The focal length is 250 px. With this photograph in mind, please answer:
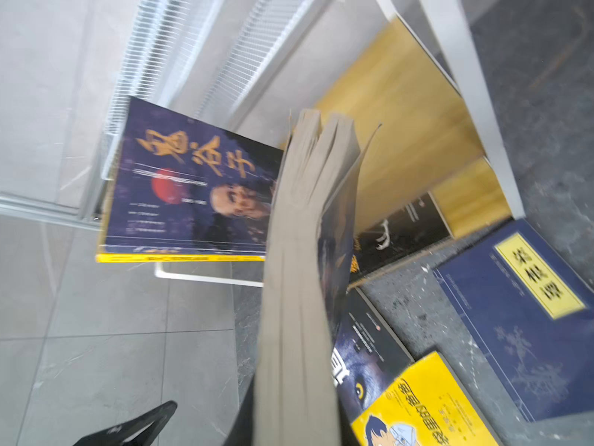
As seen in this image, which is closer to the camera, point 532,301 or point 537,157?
point 532,301

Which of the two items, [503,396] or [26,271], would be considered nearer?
[503,396]

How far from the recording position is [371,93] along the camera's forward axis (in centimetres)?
29.5

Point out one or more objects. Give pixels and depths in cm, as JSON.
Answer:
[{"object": "portrait-cover book", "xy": [191, 184], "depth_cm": 27.5}]

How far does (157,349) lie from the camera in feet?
2.227

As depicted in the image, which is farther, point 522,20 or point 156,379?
point 156,379

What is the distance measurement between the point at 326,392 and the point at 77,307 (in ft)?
2.558

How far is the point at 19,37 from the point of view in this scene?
354 millimetres

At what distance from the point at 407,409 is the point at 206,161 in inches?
16.84

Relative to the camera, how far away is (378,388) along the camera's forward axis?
39.1 centimetres

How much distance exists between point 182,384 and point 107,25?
75.9cm

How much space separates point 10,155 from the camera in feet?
1.650

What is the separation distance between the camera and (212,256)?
0.271 metres

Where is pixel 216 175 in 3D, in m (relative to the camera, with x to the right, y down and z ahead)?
(-0.096, -0.053, 0.294)

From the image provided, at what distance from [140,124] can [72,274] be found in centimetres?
59.4

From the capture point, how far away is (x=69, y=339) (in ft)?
1.872

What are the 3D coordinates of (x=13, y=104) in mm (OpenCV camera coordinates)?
(-490, -192, 425)

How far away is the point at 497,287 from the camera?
32.8 centimetres
